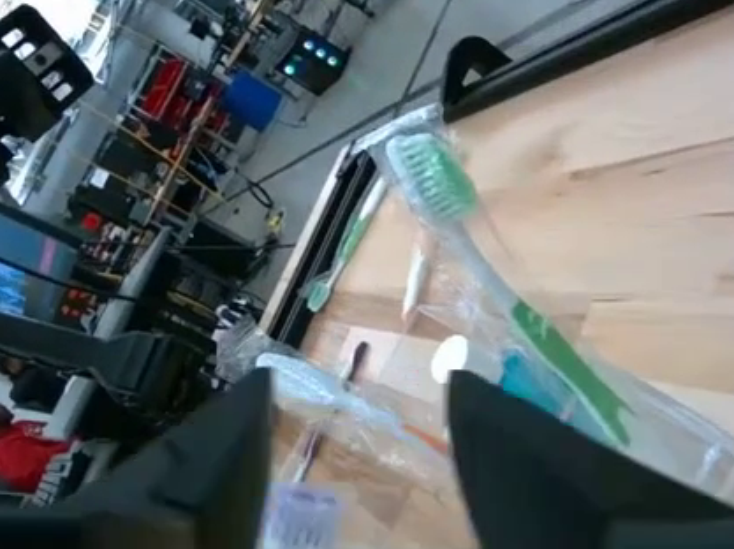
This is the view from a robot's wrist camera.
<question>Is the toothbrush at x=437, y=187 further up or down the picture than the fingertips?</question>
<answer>up</answer>
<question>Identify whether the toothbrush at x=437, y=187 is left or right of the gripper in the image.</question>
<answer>right</answer>
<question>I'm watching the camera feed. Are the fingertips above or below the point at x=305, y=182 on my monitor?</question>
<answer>below</answer>
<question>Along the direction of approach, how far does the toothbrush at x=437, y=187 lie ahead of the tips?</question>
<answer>3.0 inches</answer>
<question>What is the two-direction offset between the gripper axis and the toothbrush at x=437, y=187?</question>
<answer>right: 1.1 inches, up: 1.0 inches</answer>
